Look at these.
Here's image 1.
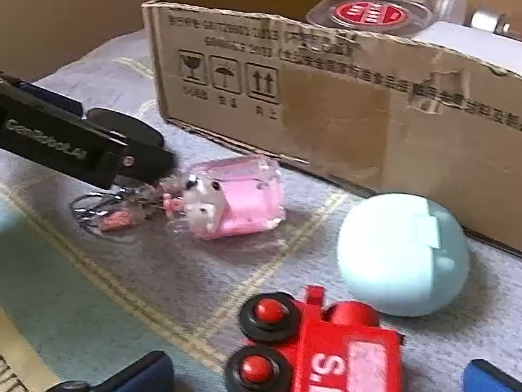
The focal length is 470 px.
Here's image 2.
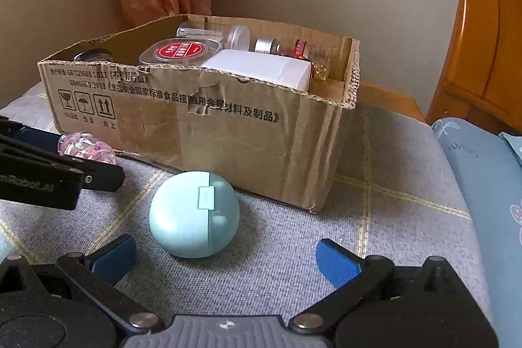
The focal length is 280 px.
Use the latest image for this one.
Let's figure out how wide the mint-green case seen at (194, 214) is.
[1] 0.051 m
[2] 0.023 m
1
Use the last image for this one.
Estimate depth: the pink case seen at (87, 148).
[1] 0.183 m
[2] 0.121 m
1
